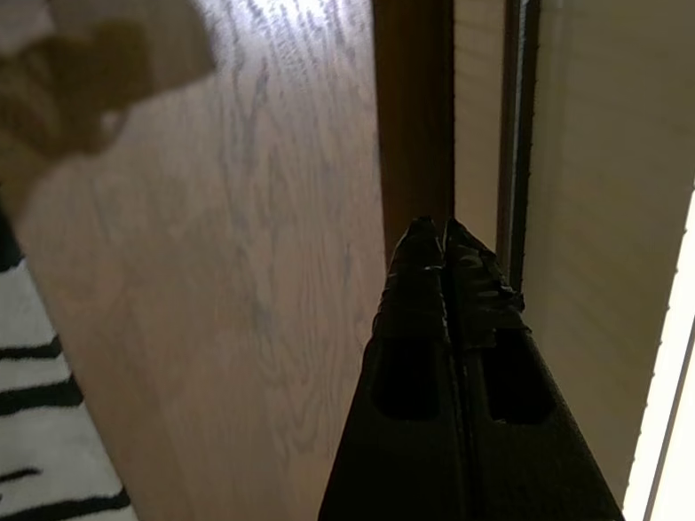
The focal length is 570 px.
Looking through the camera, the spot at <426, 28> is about 60.4 cm away.
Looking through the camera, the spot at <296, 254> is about 68.8 cm away.
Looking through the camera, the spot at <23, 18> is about 53.2 cm away.
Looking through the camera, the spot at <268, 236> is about 67.1 cm away.
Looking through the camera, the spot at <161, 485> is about 78.8 cm away.
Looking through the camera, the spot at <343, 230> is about 68.9 cm away.
